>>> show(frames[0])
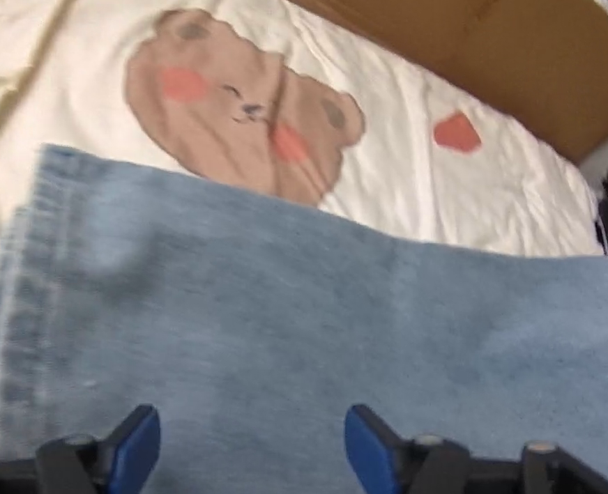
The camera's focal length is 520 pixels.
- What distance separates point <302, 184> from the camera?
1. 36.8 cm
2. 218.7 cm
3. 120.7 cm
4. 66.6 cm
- 1. 36.8 cm
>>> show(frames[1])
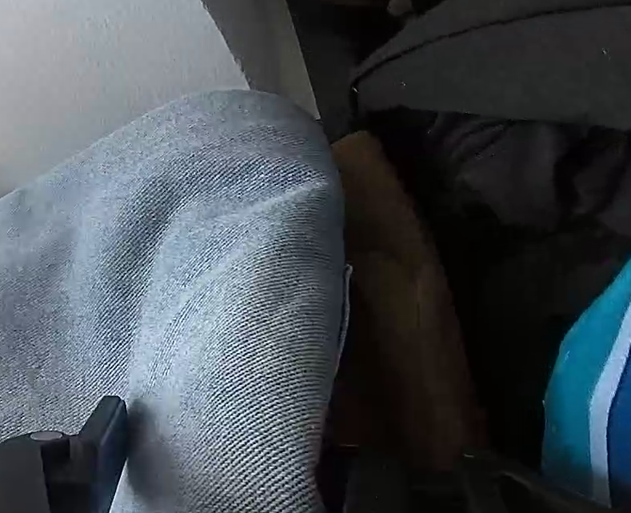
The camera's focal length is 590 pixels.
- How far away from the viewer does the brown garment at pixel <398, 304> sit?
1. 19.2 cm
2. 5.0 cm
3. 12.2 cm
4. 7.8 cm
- 1. 19.2 cm
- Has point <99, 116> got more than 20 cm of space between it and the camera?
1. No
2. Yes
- 2. Yes
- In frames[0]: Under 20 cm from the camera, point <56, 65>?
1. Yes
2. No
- 2. No
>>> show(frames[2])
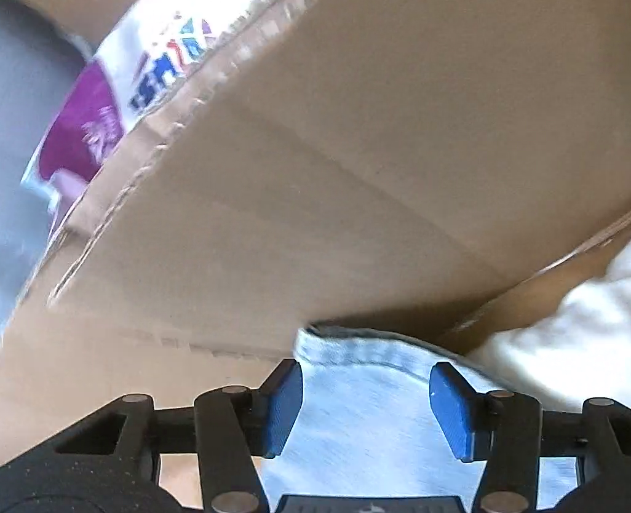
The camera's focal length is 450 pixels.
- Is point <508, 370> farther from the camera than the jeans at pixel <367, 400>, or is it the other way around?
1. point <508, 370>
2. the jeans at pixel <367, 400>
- 2. the jeans at pixel <367, 400>
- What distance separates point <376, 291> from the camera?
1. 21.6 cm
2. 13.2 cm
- 1. 21.6 cm
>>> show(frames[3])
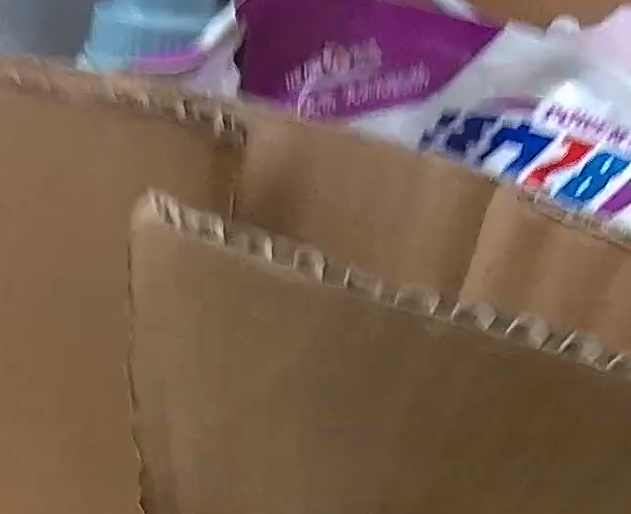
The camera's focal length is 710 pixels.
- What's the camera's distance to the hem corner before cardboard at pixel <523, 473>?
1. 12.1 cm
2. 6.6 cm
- 1. 12.1 cm
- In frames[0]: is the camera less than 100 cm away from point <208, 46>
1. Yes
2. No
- 1. Yes
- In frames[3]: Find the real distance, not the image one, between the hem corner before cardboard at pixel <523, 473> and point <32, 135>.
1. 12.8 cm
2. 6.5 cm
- 1. 12.8 cm
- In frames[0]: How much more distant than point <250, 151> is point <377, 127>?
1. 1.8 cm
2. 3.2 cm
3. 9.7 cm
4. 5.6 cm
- 3. 9.7 cm
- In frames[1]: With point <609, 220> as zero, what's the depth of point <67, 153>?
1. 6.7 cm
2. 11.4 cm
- 2. 11.4 cm
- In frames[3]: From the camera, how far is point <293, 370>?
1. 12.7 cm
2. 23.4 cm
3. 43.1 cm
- 1. 12.7 cm
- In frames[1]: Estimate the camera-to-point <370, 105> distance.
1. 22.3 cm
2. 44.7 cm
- 1. 22.3 cm
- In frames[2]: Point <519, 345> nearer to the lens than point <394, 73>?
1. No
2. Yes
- 1. No
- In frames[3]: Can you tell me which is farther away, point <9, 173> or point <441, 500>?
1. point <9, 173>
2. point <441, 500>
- 1. point <9, 173>
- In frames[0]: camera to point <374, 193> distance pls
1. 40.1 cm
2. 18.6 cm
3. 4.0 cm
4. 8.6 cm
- 1. 40.1 cm
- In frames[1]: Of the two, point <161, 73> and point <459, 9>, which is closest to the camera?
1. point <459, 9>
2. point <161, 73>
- 1. point <459, 9>
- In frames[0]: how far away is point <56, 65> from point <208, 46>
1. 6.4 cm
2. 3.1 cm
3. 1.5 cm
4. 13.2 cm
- 4. 13.2 cm
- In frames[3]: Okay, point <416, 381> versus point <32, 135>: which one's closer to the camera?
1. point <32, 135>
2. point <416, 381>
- 2. point <416, 381>
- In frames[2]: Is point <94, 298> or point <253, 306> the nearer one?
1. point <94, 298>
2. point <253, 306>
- 1. point <94, 298>
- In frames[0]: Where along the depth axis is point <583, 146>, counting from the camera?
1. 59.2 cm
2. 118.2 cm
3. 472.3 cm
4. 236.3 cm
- 1. 59.2 cm
